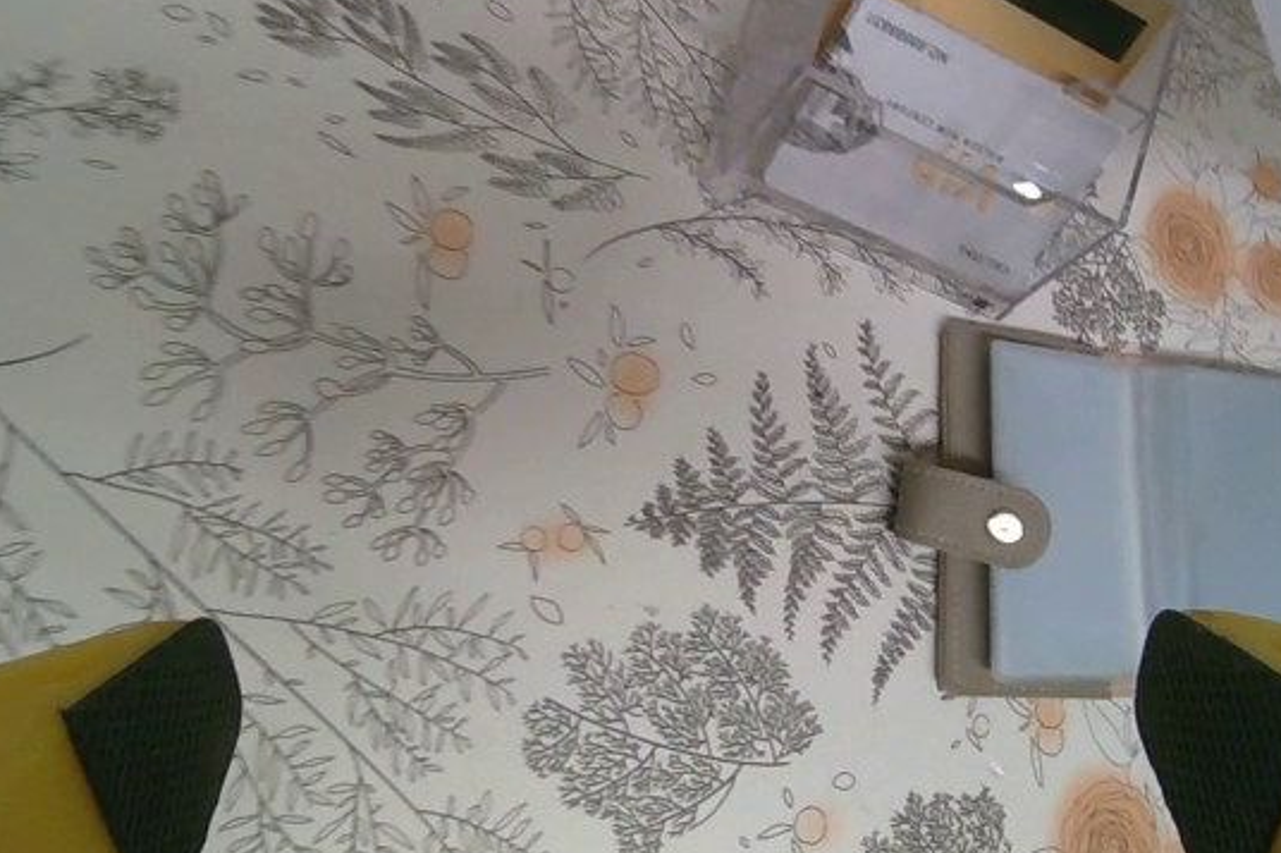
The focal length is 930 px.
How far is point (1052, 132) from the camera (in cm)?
24.7
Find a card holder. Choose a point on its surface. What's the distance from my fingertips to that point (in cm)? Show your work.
Where the fingertips would meet: pixel (685, 659), depth ≈ 9.4 cm
Card holder: pixel (1153, 545), depth ≈ 27.7 cm
Forward = object depth - fingertip depth = 27.7 - 9.4 = 18.3 cm
Right of the fingertips ≈ 14.4 cm
Down from the fingertips ≈ 3.4 cm
Distance = √(forward² + right² + down²) = √(18.3² + 14.4² + 3.4²) = 23.5 cm
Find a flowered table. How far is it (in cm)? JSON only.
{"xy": [256, 342], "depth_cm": 20.6}
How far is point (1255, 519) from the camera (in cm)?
29.1
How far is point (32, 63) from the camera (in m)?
0.200
